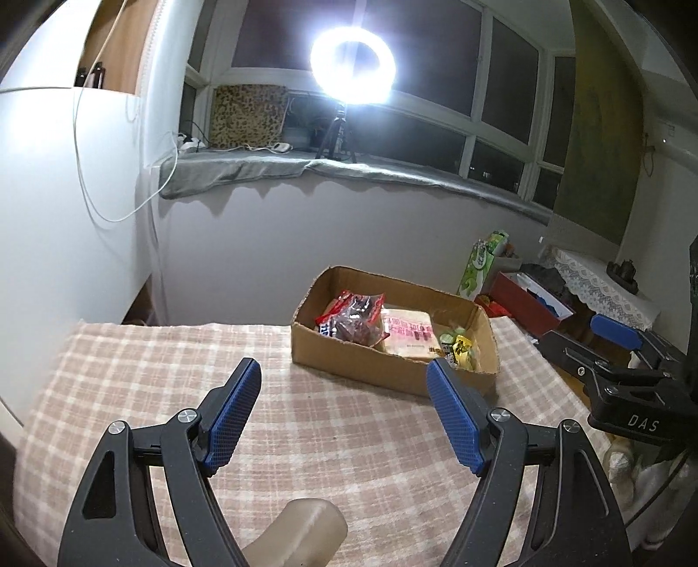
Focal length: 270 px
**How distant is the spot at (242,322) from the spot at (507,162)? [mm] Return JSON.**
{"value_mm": 2032}

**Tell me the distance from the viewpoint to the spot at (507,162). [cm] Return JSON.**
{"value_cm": 158.0}

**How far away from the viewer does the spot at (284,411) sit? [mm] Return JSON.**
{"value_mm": 263}

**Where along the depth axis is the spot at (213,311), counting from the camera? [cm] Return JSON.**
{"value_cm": 78.1}

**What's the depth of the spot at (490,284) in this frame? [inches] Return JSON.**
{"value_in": 35.2}

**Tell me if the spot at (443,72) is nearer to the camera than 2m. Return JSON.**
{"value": true}

